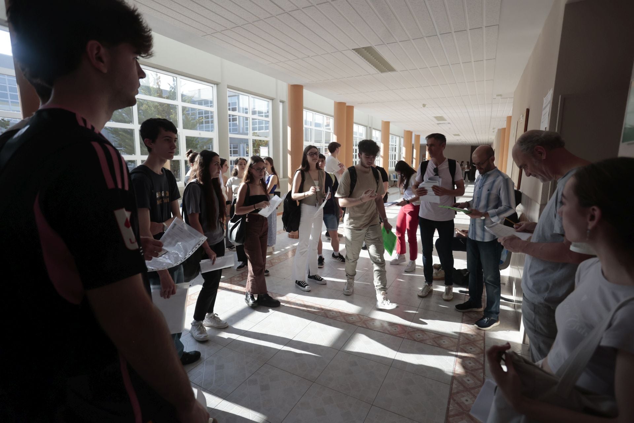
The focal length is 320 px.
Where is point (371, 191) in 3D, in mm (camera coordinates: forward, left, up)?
(3309, -561, 205)

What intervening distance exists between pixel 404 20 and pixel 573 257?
378cm

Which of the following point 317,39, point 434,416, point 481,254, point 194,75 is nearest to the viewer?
point 434,416

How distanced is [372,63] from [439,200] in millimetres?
3576

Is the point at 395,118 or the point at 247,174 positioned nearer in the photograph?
the point at 247,174

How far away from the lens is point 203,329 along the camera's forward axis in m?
2.94

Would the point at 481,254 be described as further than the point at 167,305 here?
Yes

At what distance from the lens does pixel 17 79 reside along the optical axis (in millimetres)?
3854

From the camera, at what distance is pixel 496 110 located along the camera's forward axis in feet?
36.0

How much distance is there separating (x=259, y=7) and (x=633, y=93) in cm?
364

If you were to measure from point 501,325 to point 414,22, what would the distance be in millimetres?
3767

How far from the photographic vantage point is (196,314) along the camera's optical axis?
2955 millimetres

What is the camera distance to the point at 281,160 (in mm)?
12000

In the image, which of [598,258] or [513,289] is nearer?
[598,258]

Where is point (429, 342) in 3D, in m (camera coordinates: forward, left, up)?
(2.89, -1.01, -1.17)

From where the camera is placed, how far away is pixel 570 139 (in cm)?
273

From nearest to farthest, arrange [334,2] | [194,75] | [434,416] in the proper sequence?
[434,416] < [334,2] < [194,75]

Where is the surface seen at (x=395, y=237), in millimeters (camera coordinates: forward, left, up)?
(3980, -965, -316)

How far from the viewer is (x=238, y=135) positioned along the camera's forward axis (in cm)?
1055

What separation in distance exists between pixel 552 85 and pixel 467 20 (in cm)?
188

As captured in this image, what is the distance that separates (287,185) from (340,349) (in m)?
9.16

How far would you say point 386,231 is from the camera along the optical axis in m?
3.94

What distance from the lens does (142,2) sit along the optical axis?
12.3 feet
